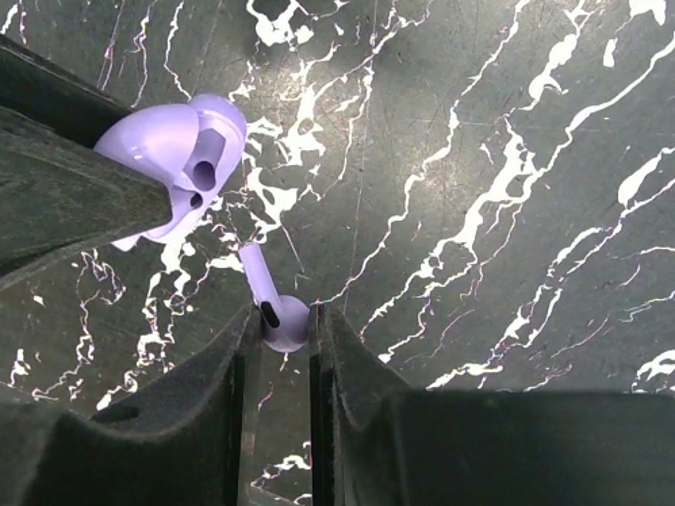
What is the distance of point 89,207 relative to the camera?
12.3 cm

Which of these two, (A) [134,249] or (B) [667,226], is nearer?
(B) [667,226]

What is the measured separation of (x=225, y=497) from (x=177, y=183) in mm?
100

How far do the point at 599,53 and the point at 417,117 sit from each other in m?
0.079

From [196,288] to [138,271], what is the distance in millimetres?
35

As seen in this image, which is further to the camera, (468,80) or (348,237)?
(348,237)

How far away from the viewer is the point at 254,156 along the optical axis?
26.3cm

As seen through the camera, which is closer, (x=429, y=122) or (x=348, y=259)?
(x=429, y=122)

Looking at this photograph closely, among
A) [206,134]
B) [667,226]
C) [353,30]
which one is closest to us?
[206,134]

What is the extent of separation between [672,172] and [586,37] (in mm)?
80

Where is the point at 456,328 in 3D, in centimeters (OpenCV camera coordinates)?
(6.9, 4.4, 31.4)

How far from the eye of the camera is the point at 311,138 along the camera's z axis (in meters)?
0.256

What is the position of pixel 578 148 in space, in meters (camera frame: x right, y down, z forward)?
(0.111, -0.049, 0.250)

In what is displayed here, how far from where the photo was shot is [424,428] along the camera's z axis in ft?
0.108

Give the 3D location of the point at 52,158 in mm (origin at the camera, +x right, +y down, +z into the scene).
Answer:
(-60, -20, 109)

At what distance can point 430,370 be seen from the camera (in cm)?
33.3

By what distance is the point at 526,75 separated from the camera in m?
0.233

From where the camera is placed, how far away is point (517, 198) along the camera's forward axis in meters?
0.266

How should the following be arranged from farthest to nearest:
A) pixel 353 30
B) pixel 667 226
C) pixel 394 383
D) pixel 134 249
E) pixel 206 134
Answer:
1. pixel 134 249
2. pixel 667 226
3. pixel 353 30
4. pixel 206 134
5. pixel 394 383

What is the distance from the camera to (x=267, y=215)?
281 mm

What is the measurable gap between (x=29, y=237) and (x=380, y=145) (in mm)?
170

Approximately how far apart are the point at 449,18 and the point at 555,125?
2.72 inches

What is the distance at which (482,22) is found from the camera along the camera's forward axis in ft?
0.732
